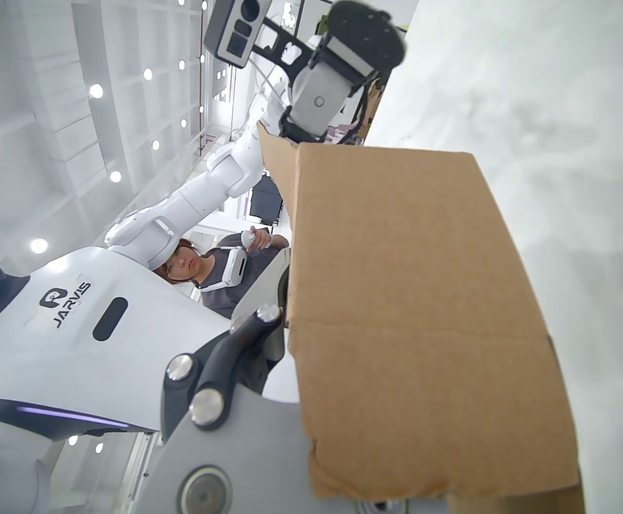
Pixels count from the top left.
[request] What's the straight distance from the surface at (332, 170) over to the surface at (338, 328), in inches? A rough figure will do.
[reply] Around 2 inches.
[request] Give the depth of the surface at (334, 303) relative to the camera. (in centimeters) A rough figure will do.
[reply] Around 6 centimeters.
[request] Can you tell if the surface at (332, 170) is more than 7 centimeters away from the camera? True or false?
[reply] True.
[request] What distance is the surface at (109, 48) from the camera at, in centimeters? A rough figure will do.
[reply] Around 345 centimeters.
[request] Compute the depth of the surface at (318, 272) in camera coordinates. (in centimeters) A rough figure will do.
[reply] Around 7 centimeters.
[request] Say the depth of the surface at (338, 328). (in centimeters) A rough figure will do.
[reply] Around 6 centimeters.
